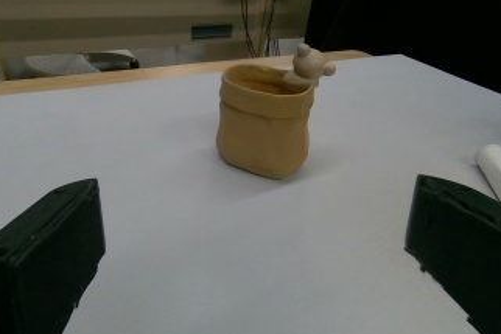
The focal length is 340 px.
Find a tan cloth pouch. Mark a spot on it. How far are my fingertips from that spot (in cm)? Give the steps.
Where the fingertips would meet: at (250, 190), depth: about 11.2 cm
Tan cloth pouch: at (266, 104), depth: about 25.5 cm
Forward = object depth - fingertip depth = 25.5 - 11.2 = 14.3 cm
Right of the fingertips: about 2.6 cm
Down from the fingertips: about -5.6 cm
Distance = sqrt(forward^2 + right^2 + down^2) = sqrt(14.3^2 + 2.6^2 + (-5.6)^2) = 15.6 cm
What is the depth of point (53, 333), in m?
0.067
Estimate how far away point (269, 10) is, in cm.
156.7
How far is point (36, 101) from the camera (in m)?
0.373
